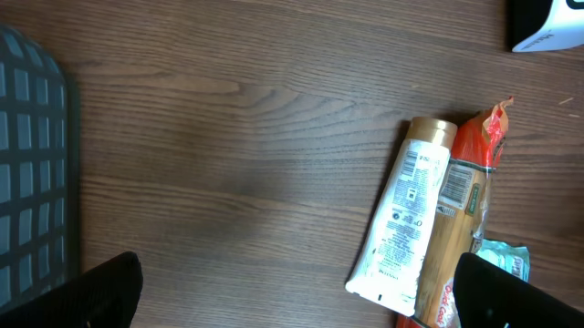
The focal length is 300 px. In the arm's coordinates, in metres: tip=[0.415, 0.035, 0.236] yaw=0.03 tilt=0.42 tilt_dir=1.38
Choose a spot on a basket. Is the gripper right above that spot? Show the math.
Basket: pixel (33, 173)
Going straight down, the gripper lands at: (271, 185)
Offset right in the picture: about -0.190 m
Offset up in the picture: about 0.019 m
Picture right, in the arm's axes = (cos(yaw), sin(yaw)) = (cos(0.03), sin(0.03)) = (1.000, 0.030)
Picture up, in the arm's axes = (-sin(yaw), cos(yaw)) = (-0.030, 1.000)
Move = offset right * picture right + offset up * picture up = -0.190 * (1.000, 0.030) + 0.019 * (-0.030, 1.000) = (-0.191, 0.013) m
Goal = tip + move = (0.415, 0.035) + (-0.191, 0.013) = (0.224, 0.048) m
Distance to move = sqrt((-0.191)^2 + 0.013^2) = 0.191 m
Lined up (within 0.02 m)? 0.191 >= 0.02, so no
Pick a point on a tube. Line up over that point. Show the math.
Tube: pixel (408, 219)
Going straight down, the gripper lands at: (271, 185)
Offset right in the picture: about 0.145 m
Offset up in the picture: about -0.033 m
Picture right, in the arm's axes = (cos(yaw), sin(yaw)) = (cos(0.03), sin(0.03)) = (1.000, 0.030)
Picture up, in the arm's axes = (-sin(yaw), cos(yaw)) = (-0.030, 1.000)
Move = offset right * picture right + offset up * picture up = 0.145 * (1.000, 0.030) + (-0.033) * (-0.030, 1.000) = (0.146, -0.029) m
Goal = tip + move = (0.415, 0.035) + (0.146, -0.029) = (0.561, 0.006) m
Distance to move = sqrt(0.146^2 + (-0.029)^2) = 0.149 m
Already lined up (within 0.02 m)? 0.149 >= 0.02, so no
